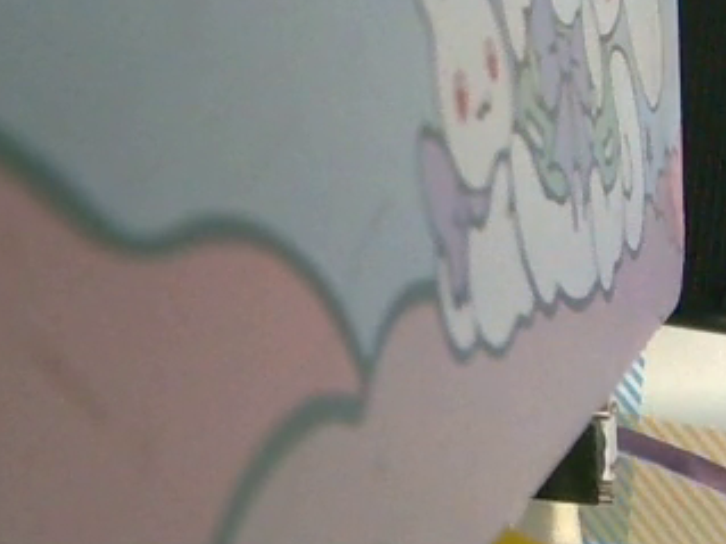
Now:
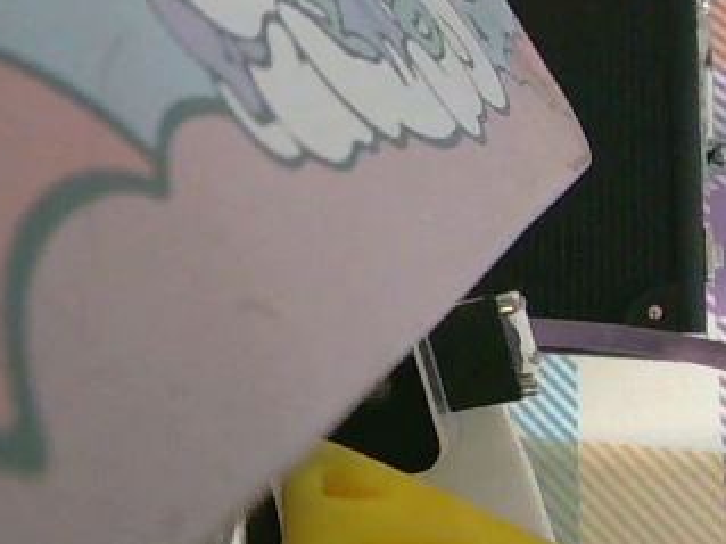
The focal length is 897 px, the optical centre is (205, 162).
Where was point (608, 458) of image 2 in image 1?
[671, 440]
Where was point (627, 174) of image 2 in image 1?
out of view
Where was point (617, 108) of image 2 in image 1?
out of view
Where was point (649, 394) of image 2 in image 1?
[719, 378]
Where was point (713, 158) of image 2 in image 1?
out of view
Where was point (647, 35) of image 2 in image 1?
out of view
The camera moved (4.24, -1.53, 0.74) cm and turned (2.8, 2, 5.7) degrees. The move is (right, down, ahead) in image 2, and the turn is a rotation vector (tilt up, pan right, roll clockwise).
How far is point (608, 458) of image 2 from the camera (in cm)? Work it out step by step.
Same point in image 1: (671, 440)
Lens distortion: small
With the camera's turn undone = (671, 440) rotated by (-2.8, -2, -5.7) degrees = (666, 437)
Shift in x = 666 - 608 = 58 px
Pixels from centre = 666 - 205 = 461 px
Depth = (focal length × move right - pixels from centre × move ahead) / shift = (897 × 4.24 - 461 × 0.74) / 58 = (3803.28 - 341.14) / 58 = 3462.14 / 58 = 59.7 cm
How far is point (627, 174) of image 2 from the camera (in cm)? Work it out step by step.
Same point in image 1: out of view, so can't triangulate
Depth by eye ≈ 44.5 cm
